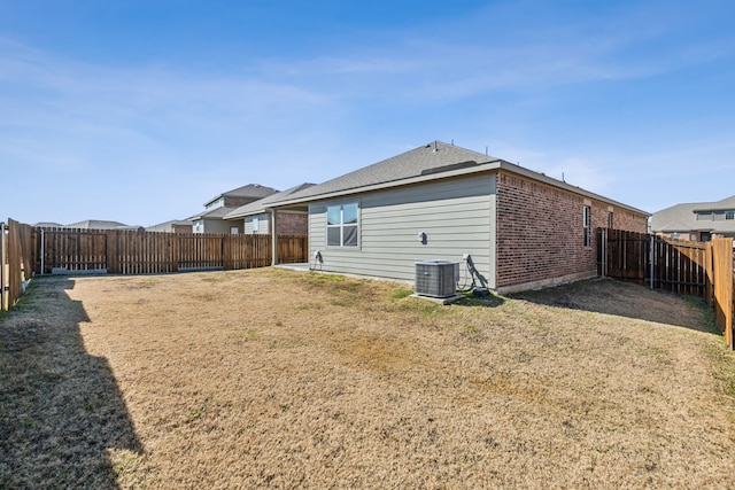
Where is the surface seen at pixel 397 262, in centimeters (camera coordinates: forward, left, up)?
(998, -90, -51)

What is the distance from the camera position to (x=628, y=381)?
3.88 metres

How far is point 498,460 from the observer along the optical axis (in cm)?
243

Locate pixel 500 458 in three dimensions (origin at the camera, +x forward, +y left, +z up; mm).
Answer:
(2461, -967, -1557)

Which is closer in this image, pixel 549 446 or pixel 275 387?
pixel 549 446

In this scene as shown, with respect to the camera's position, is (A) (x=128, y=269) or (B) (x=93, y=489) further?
(A) (x=128, y=269)

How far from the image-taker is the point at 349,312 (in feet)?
22.6

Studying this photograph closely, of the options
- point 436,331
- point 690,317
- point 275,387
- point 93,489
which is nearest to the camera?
point 93,489

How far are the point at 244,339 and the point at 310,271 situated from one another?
812cm

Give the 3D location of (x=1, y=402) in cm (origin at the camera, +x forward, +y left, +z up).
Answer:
(298, 323, -139)

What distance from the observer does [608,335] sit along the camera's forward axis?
5.61 m

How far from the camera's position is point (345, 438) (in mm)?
2652

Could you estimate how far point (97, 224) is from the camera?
4894cm

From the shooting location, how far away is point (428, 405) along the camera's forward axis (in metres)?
3.22

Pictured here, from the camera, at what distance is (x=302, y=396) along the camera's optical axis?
130 inches

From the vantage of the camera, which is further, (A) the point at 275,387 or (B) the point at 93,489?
(A) the point at 275,387

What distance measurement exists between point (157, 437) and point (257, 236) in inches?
621

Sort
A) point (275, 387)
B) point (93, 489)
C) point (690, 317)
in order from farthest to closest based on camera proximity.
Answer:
point (690, 317)
point (275, 387)
point (93, 489)

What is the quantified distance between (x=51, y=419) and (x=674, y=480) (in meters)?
4.71

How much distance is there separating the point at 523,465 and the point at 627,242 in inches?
513

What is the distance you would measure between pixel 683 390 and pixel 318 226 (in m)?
11.1

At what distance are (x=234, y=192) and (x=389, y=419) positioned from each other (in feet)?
97.3

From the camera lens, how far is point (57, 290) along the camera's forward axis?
30.0ft
